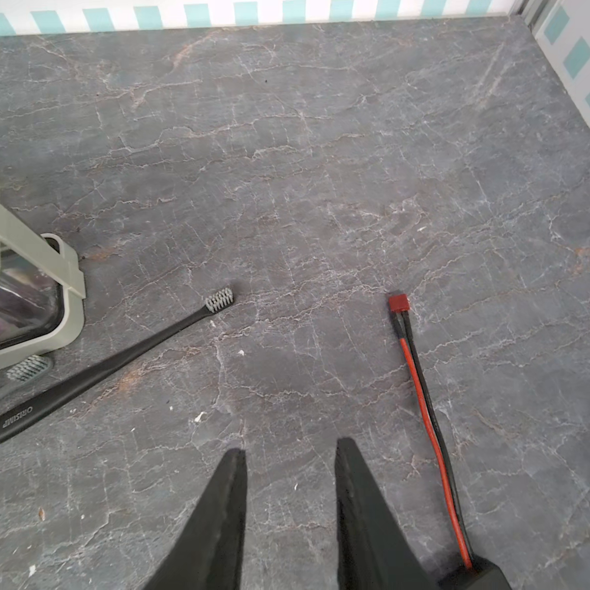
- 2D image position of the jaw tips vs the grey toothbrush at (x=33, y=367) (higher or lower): Lower
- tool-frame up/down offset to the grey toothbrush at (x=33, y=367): Down by 6.3 centimetres
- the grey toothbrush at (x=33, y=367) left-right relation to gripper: Left
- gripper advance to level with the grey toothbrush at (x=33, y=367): 11.8 centimetres
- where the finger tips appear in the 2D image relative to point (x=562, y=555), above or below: Above
